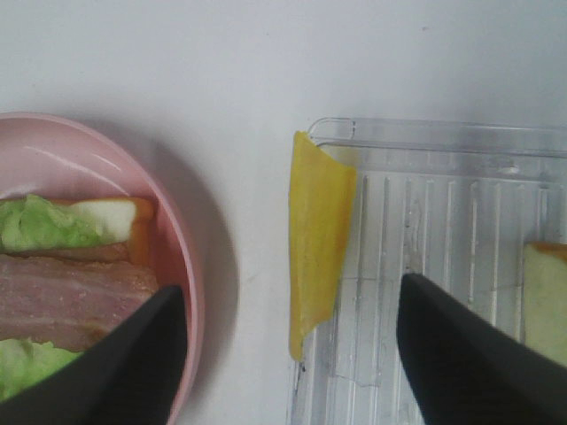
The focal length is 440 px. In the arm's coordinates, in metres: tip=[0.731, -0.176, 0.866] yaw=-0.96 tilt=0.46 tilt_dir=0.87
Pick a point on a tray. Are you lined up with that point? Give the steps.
Tray: pixel (454, 195)
Where the gripper would land: (298, 286)
Offset right in the picture ≈ 0.075 m
Offset up in the picture ≈ 0.039 m
Picture right, in the arm's axes = (cos(yaw), sin(yaw)) = (cos(-0.96), sin(-0.96)) = (0.574, -0.819)
Picture up, in the arm's axes = (-sin(yaw), cos(yaw)) = (0.819, 0.574)
Move = offset right × picture right + offset up × picture up = 0.075 × (0.574, -0.819) + 0.039 × (0.819, 0.574) = (0.075, -0.039) m
Target = tip + move = (0.731, -0.176) + (0.075, -0.039) = (0.806, -0.215) m
Length of the move = √(0.075² + (-0.039)²) = 0.085 m
Lined up (within 0.02 m)? 0.085 ≥ 0.02, so no
